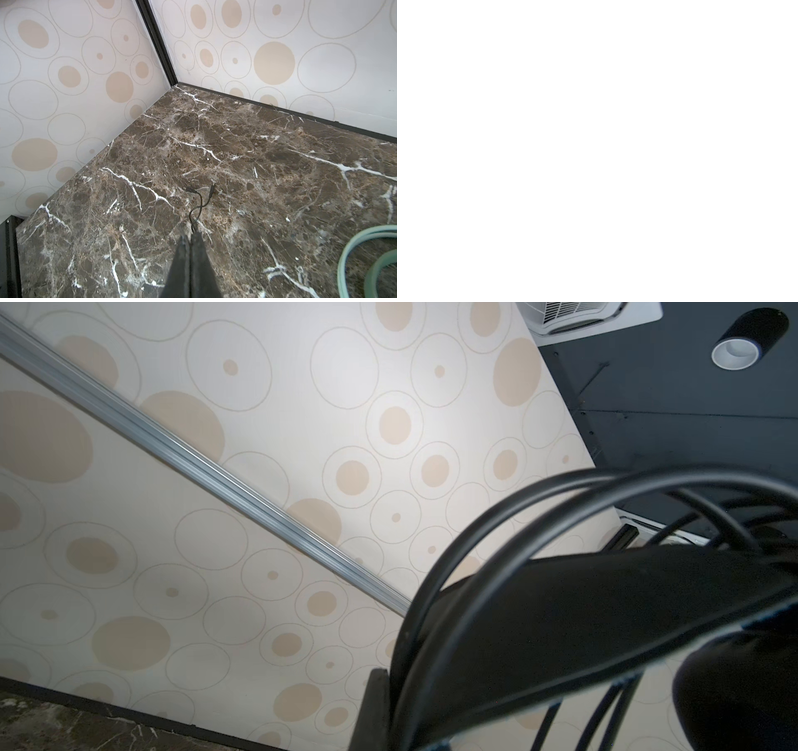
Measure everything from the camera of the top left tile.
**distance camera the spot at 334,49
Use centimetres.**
About 33.9 cm.

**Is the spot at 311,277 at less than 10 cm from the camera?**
No.

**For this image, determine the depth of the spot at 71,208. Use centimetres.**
About 45.6 cm.

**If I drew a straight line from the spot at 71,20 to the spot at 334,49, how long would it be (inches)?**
About 25.7 in.

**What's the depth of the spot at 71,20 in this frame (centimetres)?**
About 44.8 cm.

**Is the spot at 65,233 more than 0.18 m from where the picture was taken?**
Yes.

